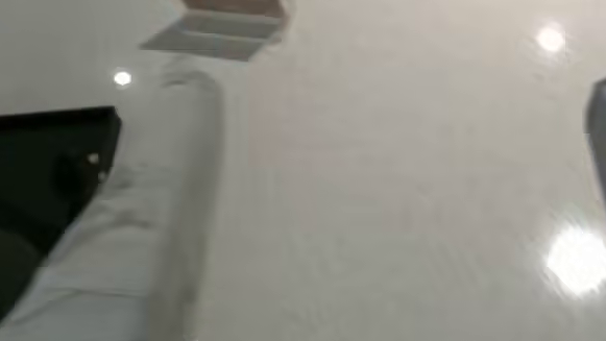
Prompt: Point (349, 327) or point (128, 37), farther from camera? Answer in JSON.
Response: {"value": "point (128, 37)"}

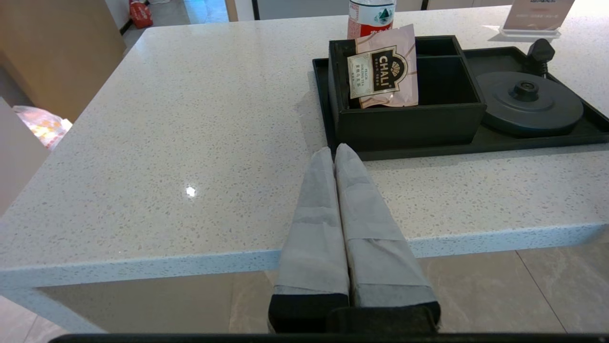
Prompt: Point (99, 19) or point (54, 120), farther from camera? Answer in JSON.
Response: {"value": "point (99, 19)"}

